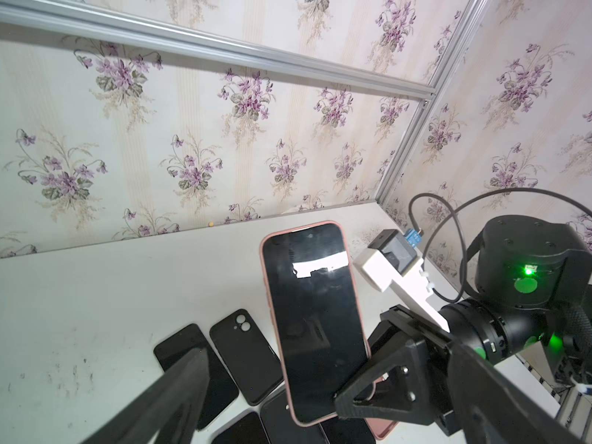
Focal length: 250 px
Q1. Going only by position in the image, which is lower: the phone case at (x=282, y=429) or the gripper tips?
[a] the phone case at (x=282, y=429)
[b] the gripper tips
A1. [a]

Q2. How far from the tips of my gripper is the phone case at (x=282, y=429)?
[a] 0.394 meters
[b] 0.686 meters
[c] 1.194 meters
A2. [a]

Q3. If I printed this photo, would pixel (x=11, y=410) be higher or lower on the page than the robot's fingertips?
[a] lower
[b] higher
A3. [a]

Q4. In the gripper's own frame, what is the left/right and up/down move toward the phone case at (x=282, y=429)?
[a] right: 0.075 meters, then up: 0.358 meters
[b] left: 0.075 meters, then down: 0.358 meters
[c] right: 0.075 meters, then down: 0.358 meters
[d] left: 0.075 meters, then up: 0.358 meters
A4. [b]

